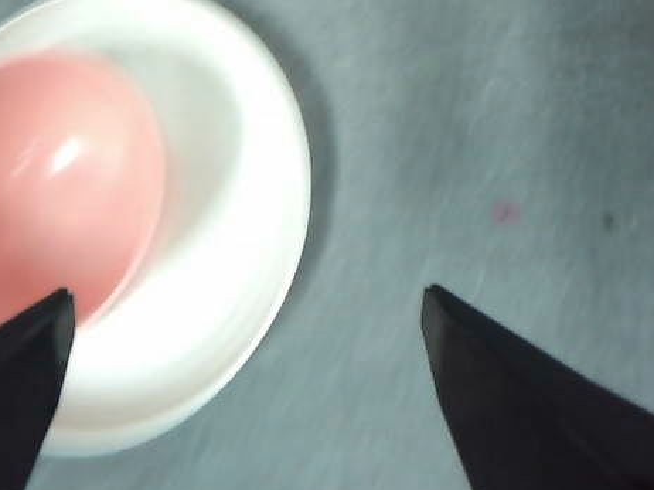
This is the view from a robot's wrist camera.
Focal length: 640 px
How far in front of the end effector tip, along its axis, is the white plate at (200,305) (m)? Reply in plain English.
The forward offset of the white plate at (200,305) from the gripper's fingertips along the approach axis is 0.137m.
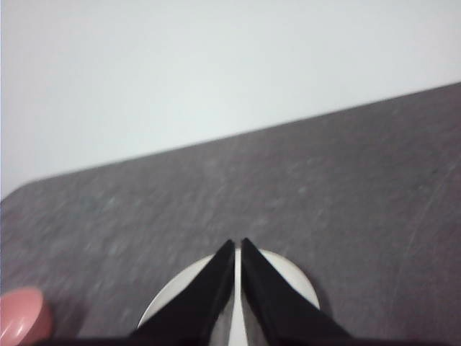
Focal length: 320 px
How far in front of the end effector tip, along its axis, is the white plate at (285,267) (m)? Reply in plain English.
The forward offset of the white plate at (285,267) from the gripper's fingertips along the approach axis is 0.207m.
